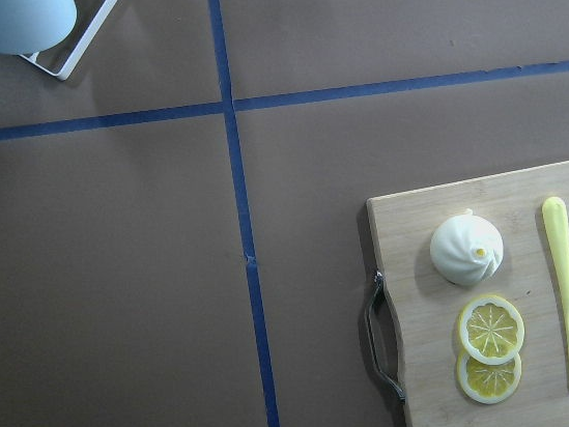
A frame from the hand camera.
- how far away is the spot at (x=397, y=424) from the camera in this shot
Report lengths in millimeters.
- 427 mm
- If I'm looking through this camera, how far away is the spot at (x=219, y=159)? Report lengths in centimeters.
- 42.4 cm
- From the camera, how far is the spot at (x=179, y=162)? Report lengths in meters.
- 0.422 m
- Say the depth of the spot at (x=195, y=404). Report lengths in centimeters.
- 41.7 cm
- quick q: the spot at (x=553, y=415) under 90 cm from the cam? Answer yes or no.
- yes
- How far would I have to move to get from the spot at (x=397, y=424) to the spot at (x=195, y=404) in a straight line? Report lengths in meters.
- 0.180 m
